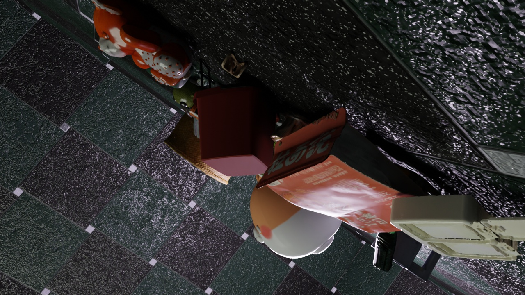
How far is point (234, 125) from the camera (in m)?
0.571
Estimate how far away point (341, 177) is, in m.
0.473
